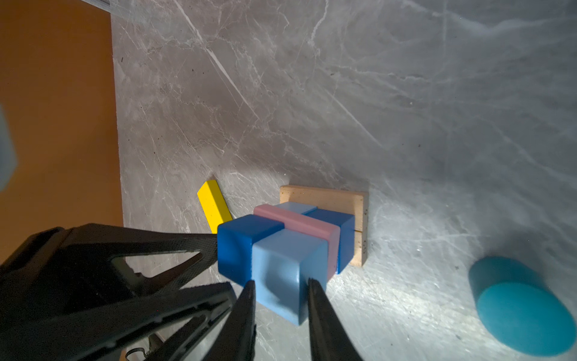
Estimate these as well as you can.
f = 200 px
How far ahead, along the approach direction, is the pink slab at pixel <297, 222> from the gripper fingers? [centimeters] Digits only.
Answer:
3.7
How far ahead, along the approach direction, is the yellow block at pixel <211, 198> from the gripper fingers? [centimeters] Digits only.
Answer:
15.4
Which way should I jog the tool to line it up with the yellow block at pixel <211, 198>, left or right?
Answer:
left
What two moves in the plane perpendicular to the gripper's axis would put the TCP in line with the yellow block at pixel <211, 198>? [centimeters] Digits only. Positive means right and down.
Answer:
[-8.6, 5.2]
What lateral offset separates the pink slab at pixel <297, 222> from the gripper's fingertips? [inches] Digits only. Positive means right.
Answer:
0.4
